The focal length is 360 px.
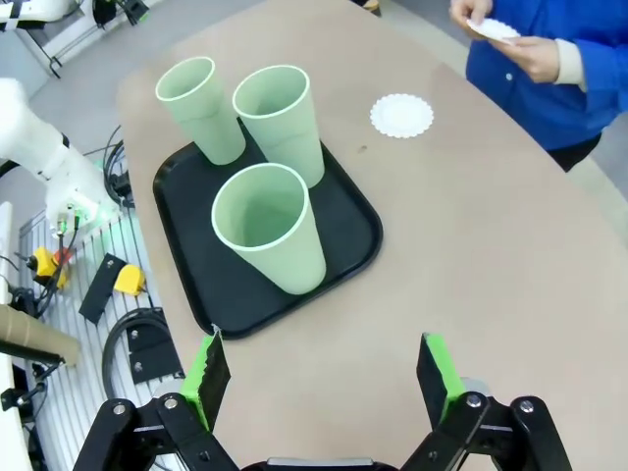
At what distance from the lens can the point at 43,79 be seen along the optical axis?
2.739m

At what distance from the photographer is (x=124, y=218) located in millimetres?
727

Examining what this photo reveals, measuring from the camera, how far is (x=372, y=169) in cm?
48.5

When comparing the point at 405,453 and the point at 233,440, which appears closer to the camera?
the point at 405,453

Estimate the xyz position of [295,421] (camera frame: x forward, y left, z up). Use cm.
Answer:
(37.0, 2.4, -19.7)

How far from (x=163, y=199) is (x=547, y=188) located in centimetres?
57.8

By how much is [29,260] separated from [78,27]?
143.29 inches

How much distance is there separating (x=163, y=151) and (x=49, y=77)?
12.608ft

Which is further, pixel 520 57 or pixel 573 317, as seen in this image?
pixel 520 57

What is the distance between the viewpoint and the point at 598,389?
0.309m

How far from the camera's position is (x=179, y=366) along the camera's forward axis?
558 mm

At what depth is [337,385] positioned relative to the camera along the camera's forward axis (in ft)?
1.245

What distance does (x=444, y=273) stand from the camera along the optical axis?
0.409m

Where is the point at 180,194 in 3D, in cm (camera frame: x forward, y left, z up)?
(52.6, 21.5, 8.3)

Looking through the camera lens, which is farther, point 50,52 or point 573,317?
point 50,52

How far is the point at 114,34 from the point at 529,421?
4135 millimetres

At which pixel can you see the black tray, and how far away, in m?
(344, 251), 0.435 m

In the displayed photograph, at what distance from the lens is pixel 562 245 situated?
390 millimetres
